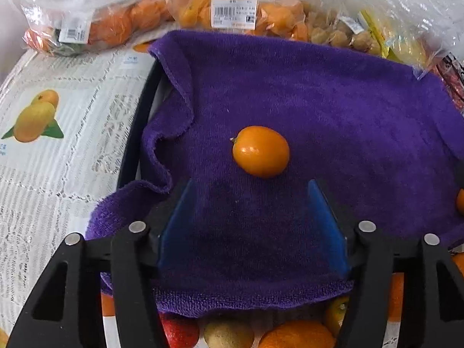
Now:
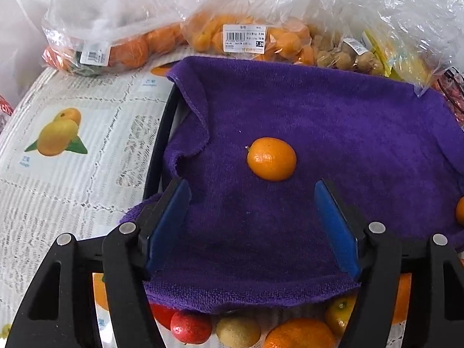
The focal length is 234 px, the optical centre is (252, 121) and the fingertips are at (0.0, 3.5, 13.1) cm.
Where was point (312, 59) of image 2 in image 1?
[305, 37]
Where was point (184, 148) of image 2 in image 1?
[165, 129]
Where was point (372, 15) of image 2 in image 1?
out of view
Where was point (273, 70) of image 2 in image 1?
[265, 46]
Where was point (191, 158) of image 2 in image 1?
[172, 140]
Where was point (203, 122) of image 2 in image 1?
[187, 100]
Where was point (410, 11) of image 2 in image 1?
out of view
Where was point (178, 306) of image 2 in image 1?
[160, 310]
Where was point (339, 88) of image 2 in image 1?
[335, 67]
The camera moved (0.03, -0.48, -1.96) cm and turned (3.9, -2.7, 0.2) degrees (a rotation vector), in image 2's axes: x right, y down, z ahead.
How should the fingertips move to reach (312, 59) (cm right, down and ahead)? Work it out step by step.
Match in image 1: (305, 37)
Lens distortion: small
Without the rotation = (305, 37) rotated by (-3.9, 2.7, -0.2) degrees = (315, 54)
Disparity in y = 54 − 59 = -5 px, too small to triangulate
Estimated depth ≈ 29.0 cm
Right of the camera ≈ 7.8 cm
Down from the camera ≈ -8.0 cm
From the fingertips = (right, down, depth) − fingertips = (7.8, -8.0, 29.0) − (0.0, 3.5, 13.1) = (7.8, -11.5, 15.9) cm
Would closing now pinch that exact spot? no
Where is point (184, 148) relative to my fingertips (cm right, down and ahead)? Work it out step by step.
Match in image 1: (165, 129)
Lens distortion: small
Without the rotation = (165, 129) rotated by (-3.9, 2.7, -0.2) degrees = (177, 145)
Disparity in x = 177 − 184 = -7 px, too small to triangulate
Estimated depth ≈ 17.2 cm
Right of the camera ≈ -5.1 cm
Down from the camera ≈ 2.1 cm
From the fingertips = (right, down, depth) − fingertips = (-5.1, 2.1, 17.2) − (0.0, 3.5, 13.1) = (-5.1, -1.4, 4.1) cm
Would closing now pinch that exact spot? no
